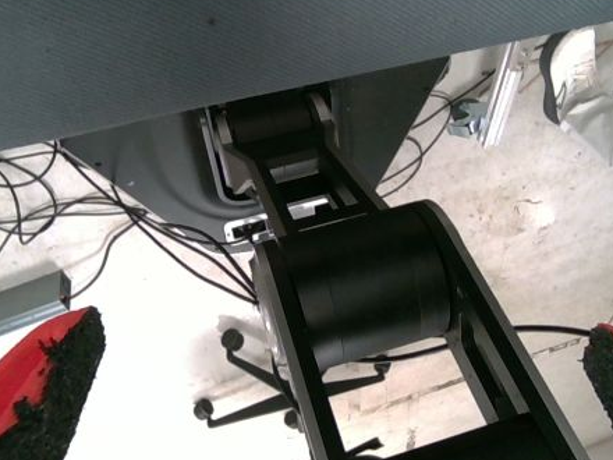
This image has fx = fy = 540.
Pick the farther one: pixel (457, 312) or pixel (493, 60).
A: pixel (493, 60)
B: pixel (457, 312)
Answer:
A: pixel (493, 60)
I want to know how far pixel (556, 207) is from the camera.
A: 141.6 in
B: 67.1 in
Answer:
B: 67.1 in
Pixel (570, 49) is how far from the camera?
A: 29.9 in
B: 74.1 in
C: 47.0 in
D: 19.0 in
Answer:
C: 47.0 in
Between pixel (439, 120) and pixel (336, 239), which is further from where the shot was taken?
A: pixel (439, 120)
B: pixel (336, 239)
Answer:
A: pixel (439, 120)
Checking: how far is pixel (300, 232) from my camera right now?
A: 19.0 in
B: 10.9 in
Answer:
A: 19.0 in
what is distance between pixel (439, 120) and pixel (336, 239)
A: 19.0 in
B: 37.9 in
C: 75.5 in
Answer:
B: 37.9 in
